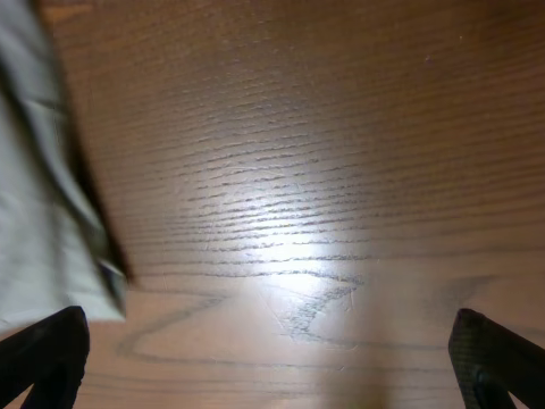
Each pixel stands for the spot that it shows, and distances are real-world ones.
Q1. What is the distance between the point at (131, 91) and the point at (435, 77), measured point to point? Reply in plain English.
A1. I get 6.1 inches.

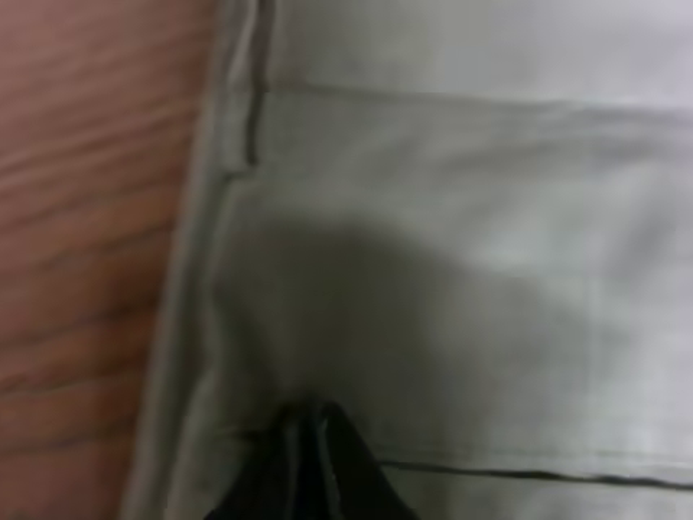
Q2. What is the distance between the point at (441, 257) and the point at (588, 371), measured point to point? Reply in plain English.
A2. I get 1.7 inches.

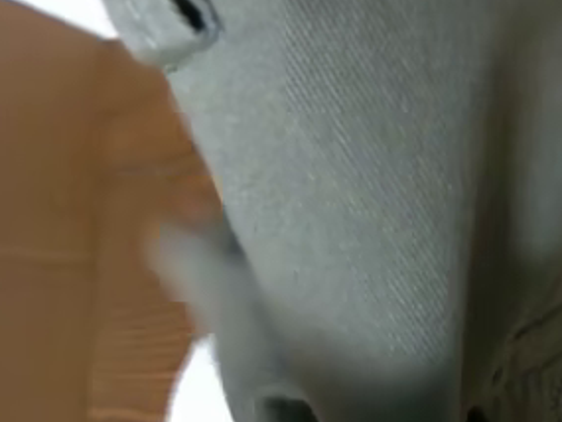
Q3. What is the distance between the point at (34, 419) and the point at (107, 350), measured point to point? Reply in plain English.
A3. I get 3.1 inches.

